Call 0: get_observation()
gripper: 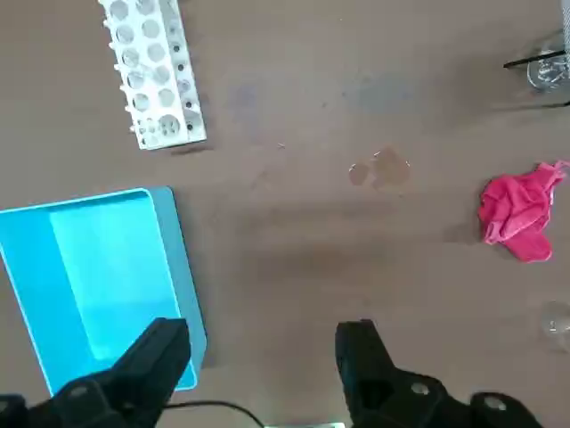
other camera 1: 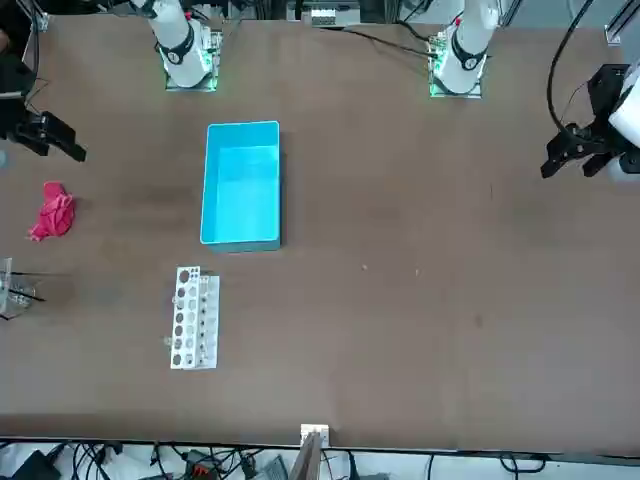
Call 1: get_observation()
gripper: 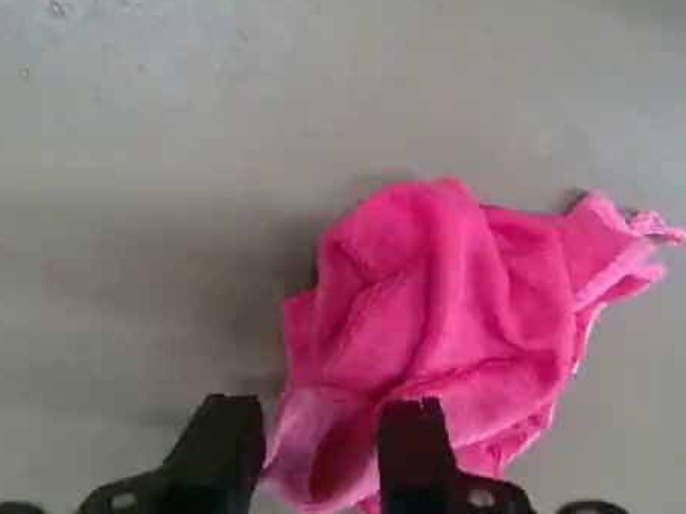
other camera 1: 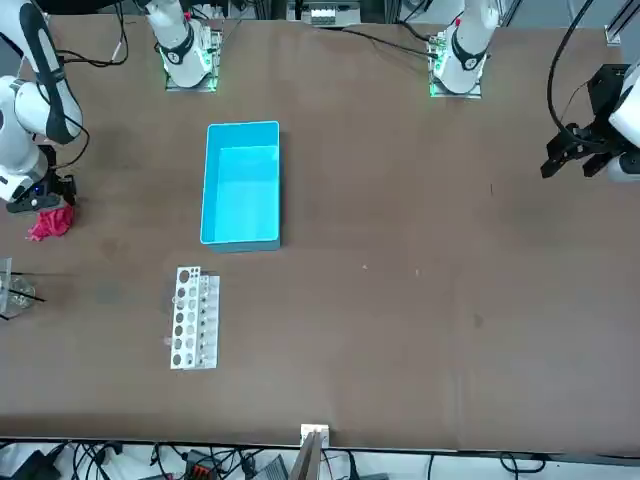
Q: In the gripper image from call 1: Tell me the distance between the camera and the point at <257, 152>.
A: 7 inches.
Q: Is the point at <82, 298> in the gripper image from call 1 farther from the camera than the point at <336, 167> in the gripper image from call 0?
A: Nope.
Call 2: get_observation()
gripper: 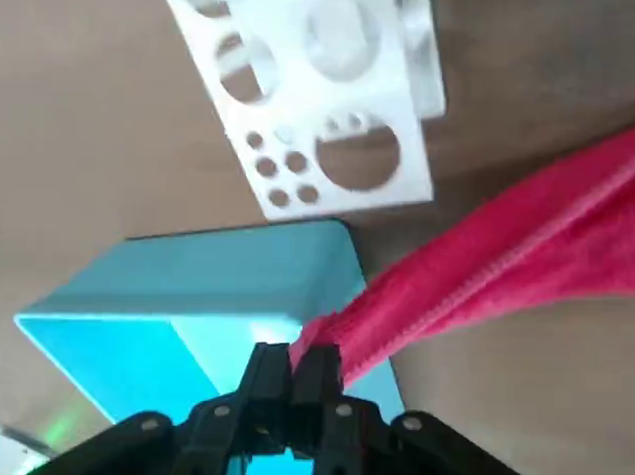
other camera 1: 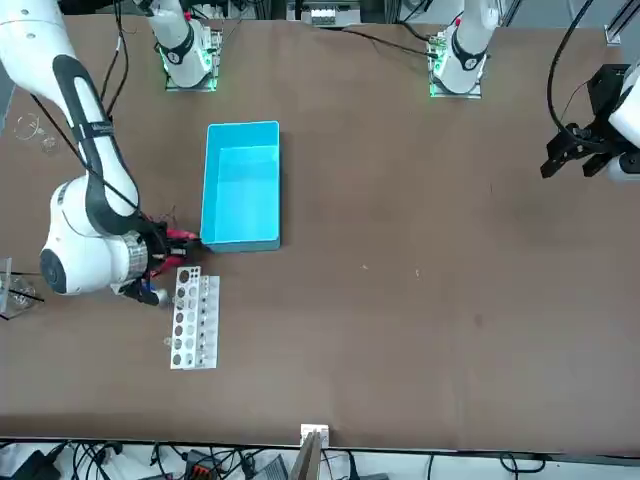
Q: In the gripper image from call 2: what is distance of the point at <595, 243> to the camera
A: 9 inches.
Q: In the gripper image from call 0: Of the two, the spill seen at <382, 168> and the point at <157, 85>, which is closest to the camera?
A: The point at <157, 85>.
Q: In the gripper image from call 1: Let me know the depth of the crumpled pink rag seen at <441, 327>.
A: 7 inches.
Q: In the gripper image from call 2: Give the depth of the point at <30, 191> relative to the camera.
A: 14 inches.
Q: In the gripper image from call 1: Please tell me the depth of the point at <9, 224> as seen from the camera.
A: 7 inches.
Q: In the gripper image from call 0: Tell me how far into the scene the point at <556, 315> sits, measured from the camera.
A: 24 inches.
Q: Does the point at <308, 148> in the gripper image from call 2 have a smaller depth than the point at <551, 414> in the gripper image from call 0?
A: Yep.
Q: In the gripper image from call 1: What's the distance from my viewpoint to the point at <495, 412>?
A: 7 inches.
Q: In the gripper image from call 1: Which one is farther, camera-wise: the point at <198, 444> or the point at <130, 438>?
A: The point at <130, 438>.
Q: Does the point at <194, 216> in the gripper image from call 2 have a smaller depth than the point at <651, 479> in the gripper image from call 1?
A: Nope.
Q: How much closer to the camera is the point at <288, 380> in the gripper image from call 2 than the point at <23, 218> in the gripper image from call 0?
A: 16 inches.
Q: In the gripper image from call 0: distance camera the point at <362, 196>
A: 22 inches.
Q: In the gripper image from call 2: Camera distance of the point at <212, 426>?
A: 4 inches.
